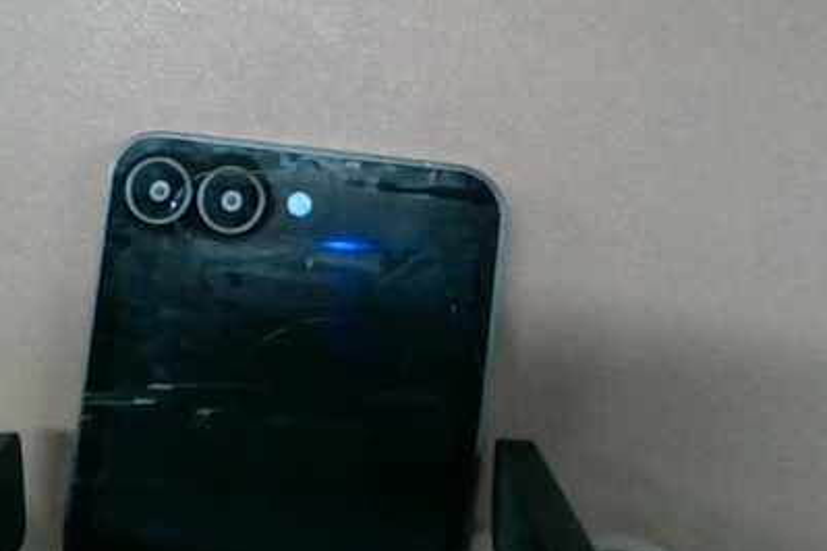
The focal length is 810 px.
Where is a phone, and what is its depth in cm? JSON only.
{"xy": [297, 313], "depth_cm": 14.4}
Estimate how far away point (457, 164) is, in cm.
14.5
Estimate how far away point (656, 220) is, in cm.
15.4
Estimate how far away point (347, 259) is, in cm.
14.4
